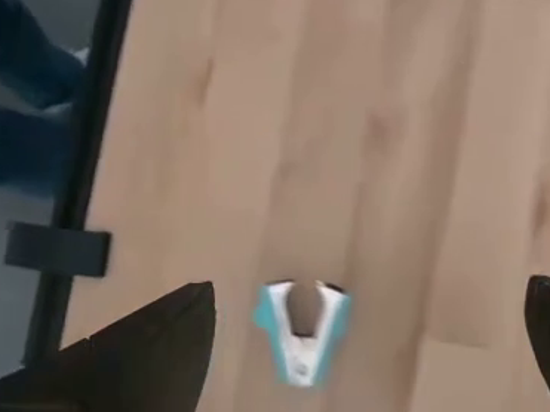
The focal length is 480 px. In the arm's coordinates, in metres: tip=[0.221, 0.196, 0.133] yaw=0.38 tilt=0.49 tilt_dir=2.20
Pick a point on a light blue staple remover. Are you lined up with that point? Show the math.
Light blue staple remover: pixel (301, 353)
Where the gripper would land: (385, 281)
Gap right in the image ≈ -0.041 m
Gap up in the image ≈ -0.036 m
Image right, in the arm's axes = (cos(yaw), sin(yaw)) = (cos(0.38), sin(0.38)) = (0.929, 0.371)
Image up, in the arm's axes = (-sin(yaw), cos(yaw)) = (-0.371, 0.929)
Move = gap right × image right + gap up × image up = -0.041 × (0.929, 0.371) + (-0.036) × (-0.371, 0.929) = (-0.025, -0.049) m
New position = tip + move = (0.221, 0.196) + (-0.025, -0.049) = (0.196, 0.147) m
Length of the move = √((-0.025)² + (-0.049)²) = 0.055 m
Lined up (within 0.02 m)? 0.055 ≥ 0.02, so no
